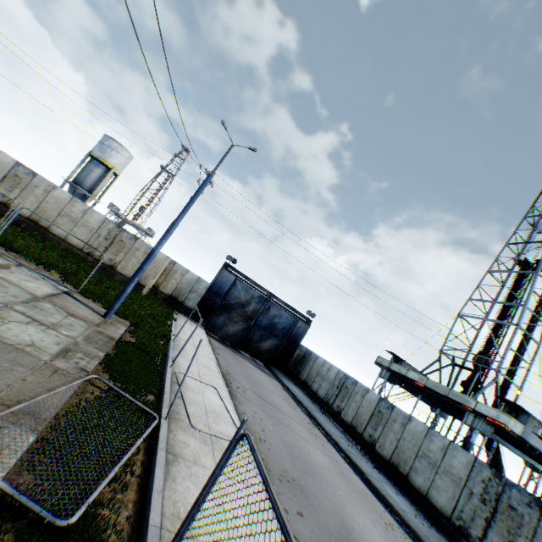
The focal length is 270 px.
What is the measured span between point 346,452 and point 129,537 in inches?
522

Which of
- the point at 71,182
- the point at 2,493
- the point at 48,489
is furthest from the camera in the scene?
the point at 71,182

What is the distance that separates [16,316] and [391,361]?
33.8 metres

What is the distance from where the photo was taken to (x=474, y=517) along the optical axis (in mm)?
11219

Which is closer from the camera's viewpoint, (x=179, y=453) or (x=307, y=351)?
(x=179, y=453)

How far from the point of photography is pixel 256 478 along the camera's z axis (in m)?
6.98

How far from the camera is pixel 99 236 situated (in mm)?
19391

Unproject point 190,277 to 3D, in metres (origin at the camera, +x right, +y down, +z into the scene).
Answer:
(-7.27, 0.58, 24.61)

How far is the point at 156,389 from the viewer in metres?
8.66

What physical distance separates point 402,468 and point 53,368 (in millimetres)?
16786

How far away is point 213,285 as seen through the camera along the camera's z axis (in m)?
25.3

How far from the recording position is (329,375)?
916 inches

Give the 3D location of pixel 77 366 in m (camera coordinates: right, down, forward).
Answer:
(-4.93, 2.43, 6.91)

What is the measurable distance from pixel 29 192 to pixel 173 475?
69.3 ft

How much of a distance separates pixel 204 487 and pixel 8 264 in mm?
11995

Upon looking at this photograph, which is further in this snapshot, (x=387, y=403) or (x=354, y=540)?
(x=387, y=403)

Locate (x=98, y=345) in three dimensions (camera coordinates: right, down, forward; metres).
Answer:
(-5.55, 2.39, 8.73)

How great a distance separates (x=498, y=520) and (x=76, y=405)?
1556 cm

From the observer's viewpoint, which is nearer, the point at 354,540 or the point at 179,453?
the point at 179,453

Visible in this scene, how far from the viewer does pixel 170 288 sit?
24078 mm

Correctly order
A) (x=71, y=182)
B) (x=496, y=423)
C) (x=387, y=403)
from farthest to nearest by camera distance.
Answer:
(x=71, y=182) → (x=496, y=423) → (x=387, y=403)

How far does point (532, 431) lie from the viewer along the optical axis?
64.4ft

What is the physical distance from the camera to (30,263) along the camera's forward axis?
12.9 metres
